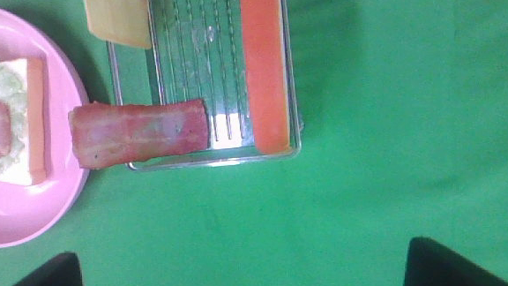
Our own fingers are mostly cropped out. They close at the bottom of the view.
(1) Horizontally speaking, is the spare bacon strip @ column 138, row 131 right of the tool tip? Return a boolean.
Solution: false
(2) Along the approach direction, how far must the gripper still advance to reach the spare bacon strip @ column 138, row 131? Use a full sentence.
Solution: In the gripper's forward direction, the gap from the tips to the spare bacon strip @ column 138, row 131 measures 219 mm.
